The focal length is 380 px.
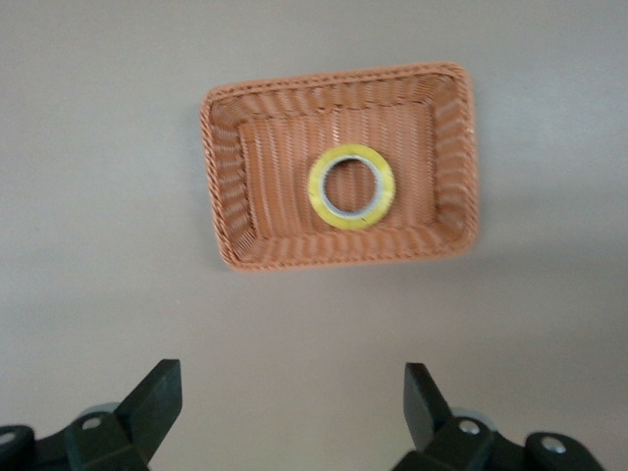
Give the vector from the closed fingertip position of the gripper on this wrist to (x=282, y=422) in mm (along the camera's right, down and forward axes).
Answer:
(-47, 239, 461)

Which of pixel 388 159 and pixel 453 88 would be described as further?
pixel 388 159

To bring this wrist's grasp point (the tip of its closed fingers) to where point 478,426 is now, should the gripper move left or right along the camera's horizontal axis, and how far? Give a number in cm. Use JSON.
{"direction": "right", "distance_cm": 5.5}

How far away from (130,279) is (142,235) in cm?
7.4

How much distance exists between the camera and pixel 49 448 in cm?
10.1

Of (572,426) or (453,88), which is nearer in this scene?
(453,88)

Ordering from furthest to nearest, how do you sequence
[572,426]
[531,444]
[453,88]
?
[572,426], [453,88], [531,444]

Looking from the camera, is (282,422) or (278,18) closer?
(278,18)

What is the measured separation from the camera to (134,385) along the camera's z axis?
0.627 meters

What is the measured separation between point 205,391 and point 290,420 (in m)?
0.149

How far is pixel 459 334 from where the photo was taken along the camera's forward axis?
58.6 cm

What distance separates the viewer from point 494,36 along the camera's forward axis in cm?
51.4

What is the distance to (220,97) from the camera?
483 mm

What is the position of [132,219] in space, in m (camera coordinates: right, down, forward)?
(-0.282, -0.031, 0.580)

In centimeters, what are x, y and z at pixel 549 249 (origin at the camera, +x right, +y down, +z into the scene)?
(34.4, 1.5, 55.8)

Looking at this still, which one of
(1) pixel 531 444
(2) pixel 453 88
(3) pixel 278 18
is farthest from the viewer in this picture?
(3) pixel 278 18

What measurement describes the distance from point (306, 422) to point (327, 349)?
0.133 m

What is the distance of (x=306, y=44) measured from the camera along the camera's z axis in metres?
0.528

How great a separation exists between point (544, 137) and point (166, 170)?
0.548 m

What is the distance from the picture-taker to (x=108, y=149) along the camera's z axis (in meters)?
0.564

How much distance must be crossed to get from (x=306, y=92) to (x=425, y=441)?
1.491 feet

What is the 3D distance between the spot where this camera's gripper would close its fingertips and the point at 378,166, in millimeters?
382

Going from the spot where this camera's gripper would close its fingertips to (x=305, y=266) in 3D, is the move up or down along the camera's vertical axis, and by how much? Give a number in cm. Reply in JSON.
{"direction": "up", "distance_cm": 2.6}

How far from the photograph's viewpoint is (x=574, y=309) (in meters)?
0.571

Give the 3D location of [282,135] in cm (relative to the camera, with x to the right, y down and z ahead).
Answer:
(-5.0, -14.8, 54.3)

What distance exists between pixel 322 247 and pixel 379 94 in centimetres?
22.1

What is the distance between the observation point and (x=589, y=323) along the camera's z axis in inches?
22.57
